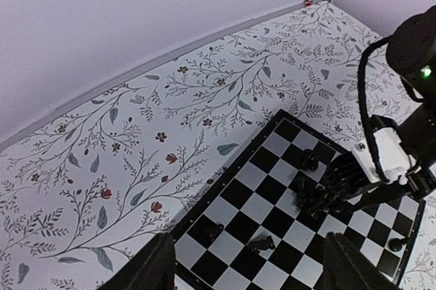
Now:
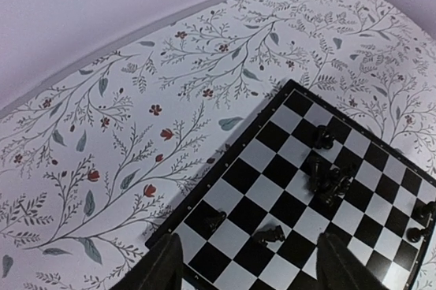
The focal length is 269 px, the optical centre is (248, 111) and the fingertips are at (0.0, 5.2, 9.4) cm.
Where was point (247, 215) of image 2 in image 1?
[242, 227]
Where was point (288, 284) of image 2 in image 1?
[278, 287]
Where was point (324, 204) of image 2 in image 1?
[310, 217]
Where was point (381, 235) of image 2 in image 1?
[363, 245]
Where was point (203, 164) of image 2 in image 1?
[203, 184]
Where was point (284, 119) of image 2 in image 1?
[274, 144]
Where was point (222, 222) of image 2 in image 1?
[220, 233]
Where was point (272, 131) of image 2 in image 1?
[264, 155]
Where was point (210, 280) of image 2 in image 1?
[210, 283]
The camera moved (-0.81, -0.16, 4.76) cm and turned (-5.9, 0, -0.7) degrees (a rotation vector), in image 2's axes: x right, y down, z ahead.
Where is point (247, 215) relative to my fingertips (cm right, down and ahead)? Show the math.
Same point in image 1: (242, 227)
Lens distortion: too large to triangulate
Estimated depth ≈ 26.7 cm
Right of the camera ≈ -0.1 cm
Down from the camera ≈ 10.9 cm
Offset = (right, down, depth) - fingertips = (-0.1, 10.9, 26.7) - (0.0, 5.2, 9.4) = (-0.1, 5.7, 17.3) cm
Is that point where the fingertips would close? no
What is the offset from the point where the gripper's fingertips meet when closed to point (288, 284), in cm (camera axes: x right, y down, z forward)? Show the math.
Same point in image 1: (278, 287)
Lens distortion: too large to triangulate
Estimated depth ≈ 23.1 cm
Right of the camera ≈ 4.0 cm
Down from the camera ≈ 17.4 cm
Offset = (right, down, depth) - fingertips = (4.0, 17.4, 23.1) - (0.0, 5.2, 9.4) = (4.0, 12.2, 13.7) cm
Is that point where the fingertips would close? no
